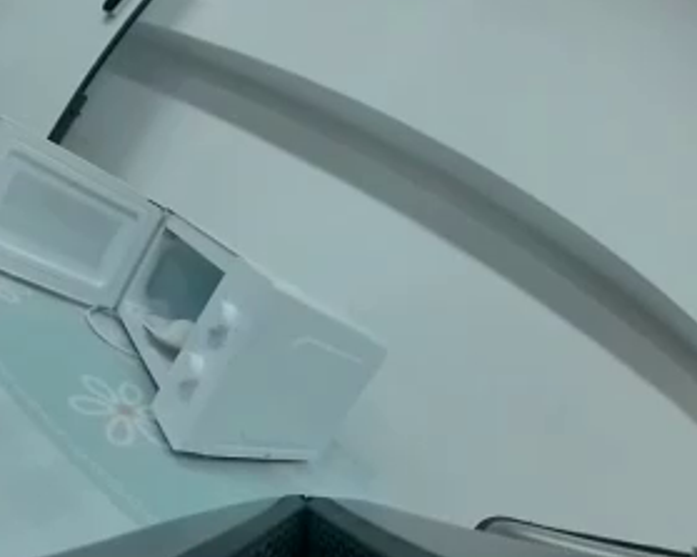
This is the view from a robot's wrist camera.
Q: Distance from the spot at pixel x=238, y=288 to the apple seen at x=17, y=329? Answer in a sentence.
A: I can't spot any apple.
Q: Tell me the distance from the camera to the microwave seen at x=261, y=363. Tell me briefly.
A: 452 mm, roughly.
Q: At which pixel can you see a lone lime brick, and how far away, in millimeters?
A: I don't see any lone lime brick in this image.
